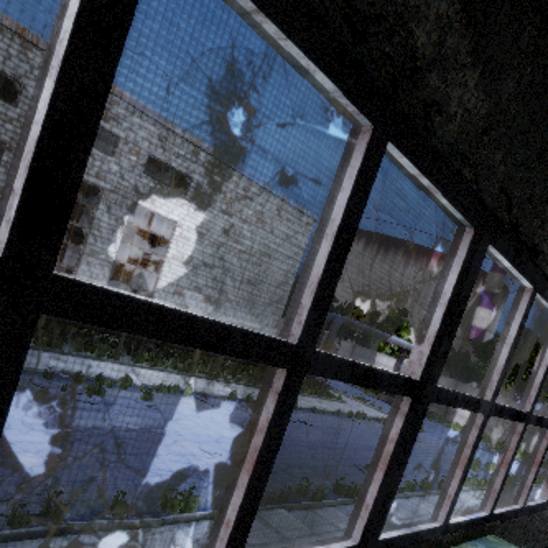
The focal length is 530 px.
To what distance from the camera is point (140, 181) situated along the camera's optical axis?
2818 cm

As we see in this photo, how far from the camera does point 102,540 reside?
24.7 feet

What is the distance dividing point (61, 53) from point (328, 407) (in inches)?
1137

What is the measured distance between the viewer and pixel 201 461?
12.6 m

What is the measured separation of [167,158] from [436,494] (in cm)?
2111

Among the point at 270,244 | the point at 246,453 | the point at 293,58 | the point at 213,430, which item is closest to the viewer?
the point at 293,58

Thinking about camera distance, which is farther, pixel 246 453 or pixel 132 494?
pixel 132 494

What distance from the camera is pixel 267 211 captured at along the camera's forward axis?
34.5 meters

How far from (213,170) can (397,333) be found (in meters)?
29.2

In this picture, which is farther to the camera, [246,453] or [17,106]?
[17,106]

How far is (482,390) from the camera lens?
4.47 metres

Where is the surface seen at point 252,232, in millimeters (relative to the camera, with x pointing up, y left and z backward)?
(2326, 1227, -34009)

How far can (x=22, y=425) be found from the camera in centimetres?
1128

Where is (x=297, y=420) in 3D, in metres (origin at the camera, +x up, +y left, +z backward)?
(-6.33, -1.02, -21.81)

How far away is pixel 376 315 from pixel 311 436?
4131 centimetres

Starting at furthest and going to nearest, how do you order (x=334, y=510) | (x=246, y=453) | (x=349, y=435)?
(x=349, y=435), (x=334, y=510), (x=246, y=453)

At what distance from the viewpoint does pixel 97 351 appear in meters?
21.4

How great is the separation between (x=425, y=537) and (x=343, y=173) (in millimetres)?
3254

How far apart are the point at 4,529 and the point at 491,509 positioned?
6476mm

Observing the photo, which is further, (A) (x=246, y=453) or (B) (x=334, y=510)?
(B) (x=334, y=510)

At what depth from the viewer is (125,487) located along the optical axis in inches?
381

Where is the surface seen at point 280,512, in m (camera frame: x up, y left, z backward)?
(-5.13, -0.15, -10.64)

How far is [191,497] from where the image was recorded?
31.2ft
